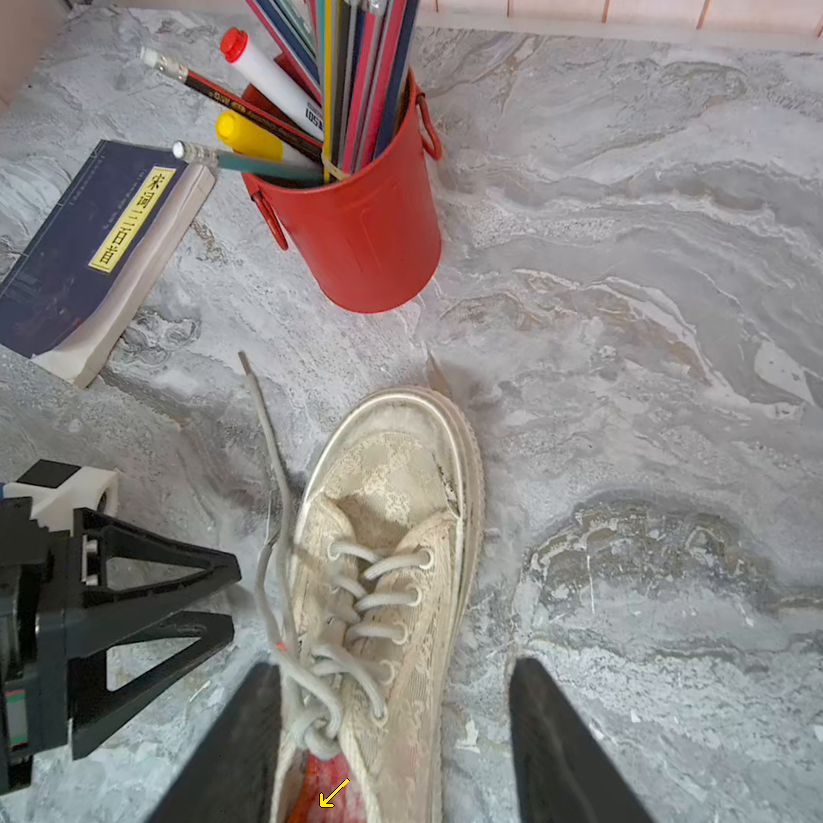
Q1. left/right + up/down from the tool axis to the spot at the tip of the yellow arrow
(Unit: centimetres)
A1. Jog 3.3 cm to the left and 14.7 cm down.

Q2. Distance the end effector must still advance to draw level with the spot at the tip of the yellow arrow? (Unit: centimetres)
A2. Looks like 5.7 cm.

